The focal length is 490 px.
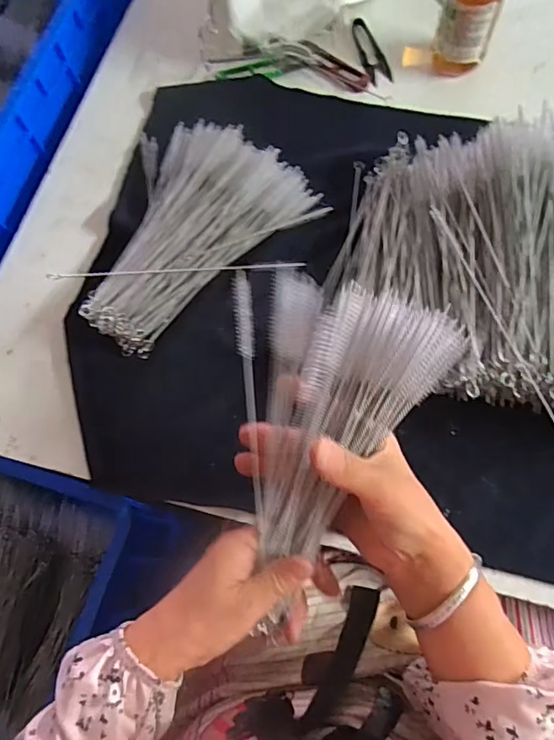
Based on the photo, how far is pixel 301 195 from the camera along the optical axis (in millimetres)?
503

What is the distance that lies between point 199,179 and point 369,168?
17.7 cm

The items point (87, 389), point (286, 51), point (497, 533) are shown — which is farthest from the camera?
point (286, 51)

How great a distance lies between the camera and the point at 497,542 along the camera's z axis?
0.40m

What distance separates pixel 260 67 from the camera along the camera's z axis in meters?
0.58

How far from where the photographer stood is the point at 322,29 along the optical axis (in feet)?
1.94

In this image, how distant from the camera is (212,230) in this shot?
479 mm

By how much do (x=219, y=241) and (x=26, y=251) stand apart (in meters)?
0.21

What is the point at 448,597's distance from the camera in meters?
0.30

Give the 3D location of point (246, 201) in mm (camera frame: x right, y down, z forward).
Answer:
(-30, -165, 486)

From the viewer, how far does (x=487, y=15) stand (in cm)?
50.5

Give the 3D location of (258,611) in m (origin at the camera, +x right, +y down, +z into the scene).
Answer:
(-0.012, 0.151, 0.311)

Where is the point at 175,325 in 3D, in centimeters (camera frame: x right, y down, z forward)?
(-9.7, -4.2, 47.3)

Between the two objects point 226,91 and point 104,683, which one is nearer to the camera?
point 104,683

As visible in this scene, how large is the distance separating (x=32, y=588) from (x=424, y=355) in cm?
68.6

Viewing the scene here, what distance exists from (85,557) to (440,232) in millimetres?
662

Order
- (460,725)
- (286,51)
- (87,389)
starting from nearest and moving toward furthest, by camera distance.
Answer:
(460,725) → (87,389) → (286,51)

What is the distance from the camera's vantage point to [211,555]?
12.71 inches

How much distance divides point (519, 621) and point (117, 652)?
336 millimetres

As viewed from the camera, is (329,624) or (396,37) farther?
(396,37)

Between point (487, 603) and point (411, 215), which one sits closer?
point (487, 603)

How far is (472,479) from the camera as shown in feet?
1.37

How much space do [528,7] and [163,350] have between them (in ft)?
2.00
